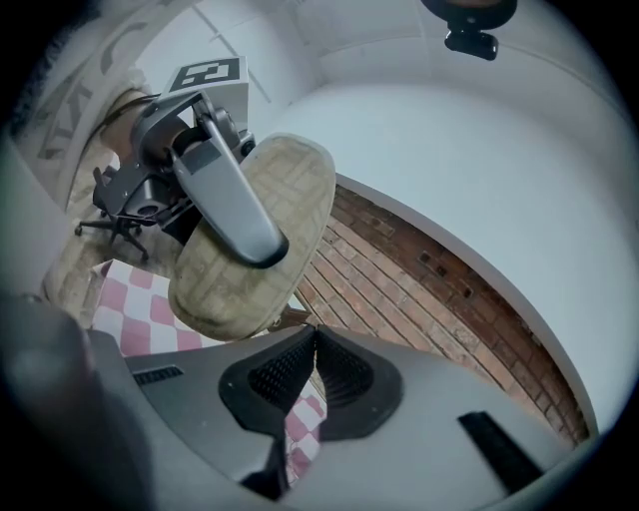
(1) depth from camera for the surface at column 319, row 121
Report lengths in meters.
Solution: 0.923 m
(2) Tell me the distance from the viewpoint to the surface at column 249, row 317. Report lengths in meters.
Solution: 0.100 m
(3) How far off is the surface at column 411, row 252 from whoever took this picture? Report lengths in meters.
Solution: 0.514 m
